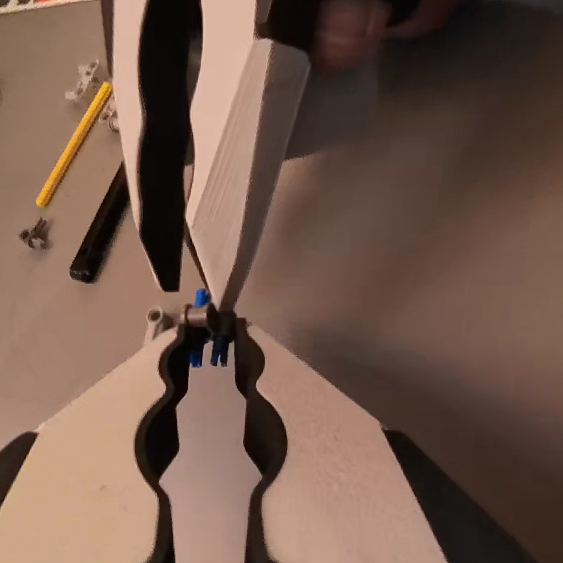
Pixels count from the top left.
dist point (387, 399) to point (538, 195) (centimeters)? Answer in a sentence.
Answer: My estimate is 7.5cm.
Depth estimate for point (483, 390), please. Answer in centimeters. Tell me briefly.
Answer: Maybe 15.3cm.
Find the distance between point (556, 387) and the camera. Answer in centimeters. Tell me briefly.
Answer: Looks like 14.8cm.
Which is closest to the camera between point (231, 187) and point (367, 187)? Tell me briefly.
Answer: point (231, 187)
